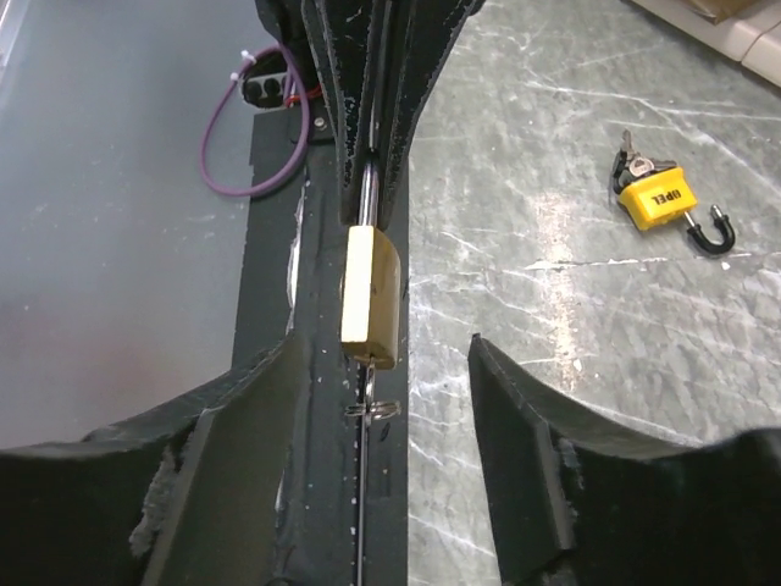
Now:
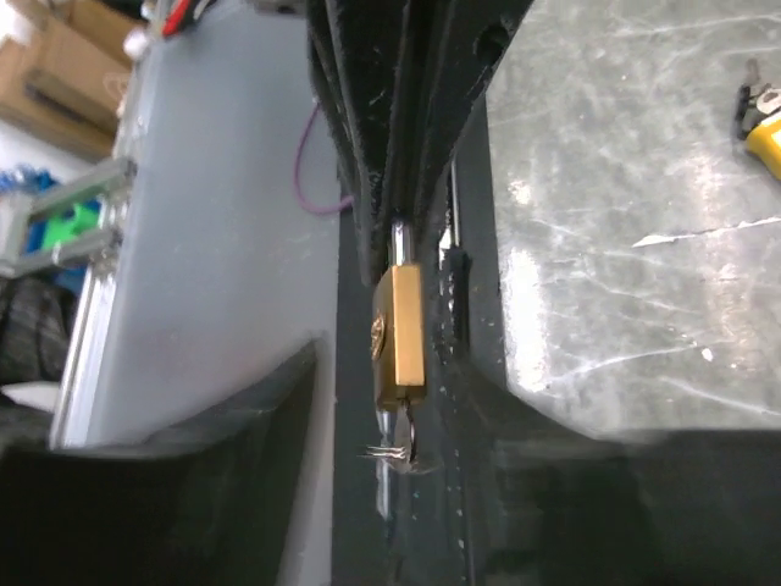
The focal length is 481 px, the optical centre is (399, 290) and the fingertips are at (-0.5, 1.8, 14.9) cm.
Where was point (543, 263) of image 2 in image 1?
[449, 273]
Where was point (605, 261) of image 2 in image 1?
[503, 279]
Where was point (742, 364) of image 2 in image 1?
[603, 374]
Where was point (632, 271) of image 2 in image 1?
[524, 290]
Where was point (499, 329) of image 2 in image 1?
[404, 329]
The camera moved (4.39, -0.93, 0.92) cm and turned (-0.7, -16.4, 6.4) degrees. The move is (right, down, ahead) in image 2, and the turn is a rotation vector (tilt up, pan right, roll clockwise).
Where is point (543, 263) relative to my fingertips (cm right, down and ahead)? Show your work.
In image 1: (449, 273)
Lens distortion: small
Without the rotation = (449, 273) rotated by (0.7, 16.4, -6.4) degrees = (594, 252)
Shift in x = 594 − 543 = 51 px
Pixels from centre = 594 − 399 = 195 px
Depth = (focal length × move right − pixels from centre × move ahead) / shift = (481 × 4.39 − 195 × 0.92) / 51 = (2111.59 − 179.4) / 51 = 1932.19 / 51 = 37.9 cm
Right of the camera = (x − centre x) × depth / focal length = (543 − 399) × 37.9 / 481 = 11.3 cm
Down from the camera = (y − centre y) × depth / focal length = (263 − 290) × 37.9 / 481 = -2.1 cm
Offset = (right, down, depth) − fingertips = (11.3, -2.1, 37.9) − (-0.5, 1.8, 14.9) = (11.8, -3.9, 23.0) cm
Would closing now pinch that exact spot? no
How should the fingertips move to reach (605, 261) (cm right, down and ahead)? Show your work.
In image 1: (503, 279)
Lens distortion: small
Without the rotation = (503, 279) rotated by (0.7, 16.4, -6.4) degrees = (658, 250)
Shift in x = 658 − 605 = 53 px
Pixels from centre = 658 − 399 = 259 px
Depth = (focal length × move right − pixels from centre × move ahead) / shift = (481 × 4.39 − 259 × 0.92) / 53 = (2111.59 − 238.28) / 53 = 1873.31 / 53 = 35.3 cm
Right of the camera = (x − centre x) × depth / focal length = (605 − 399) × 35.3 / 481 = 15.1 cm
Down from the camera = (y − centre y) × depth / focal length = (261 − 290) × 35.3 / 481 = -2.1 cm
Offset = (right, down, depth) − fingertips = (15.1, -2.1, 35.3) − (-0.5, 1.8, 14.9) = (15.6, -3.9, 20.4) cm
Would closing now pinch that exact spot? no
